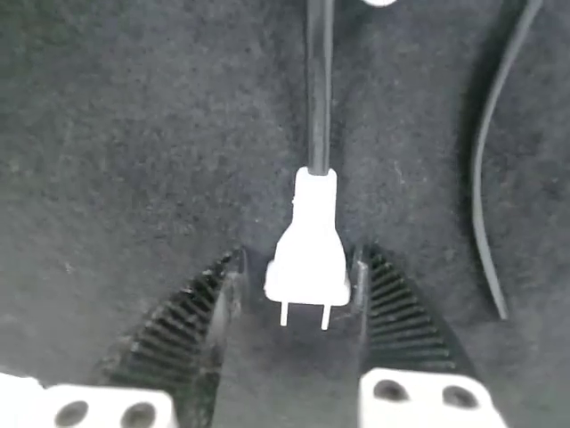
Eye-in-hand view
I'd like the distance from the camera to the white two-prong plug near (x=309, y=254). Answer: 0.114m
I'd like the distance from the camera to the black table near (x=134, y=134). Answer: 0.104m
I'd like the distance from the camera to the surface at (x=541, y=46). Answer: 0.088m
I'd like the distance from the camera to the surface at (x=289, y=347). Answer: 0.143m
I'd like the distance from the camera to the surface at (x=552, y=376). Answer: 0.143m
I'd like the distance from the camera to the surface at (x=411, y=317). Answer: 0.095m
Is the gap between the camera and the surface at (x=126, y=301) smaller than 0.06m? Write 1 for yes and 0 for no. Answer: 0
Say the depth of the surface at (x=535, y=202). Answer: 0.108m
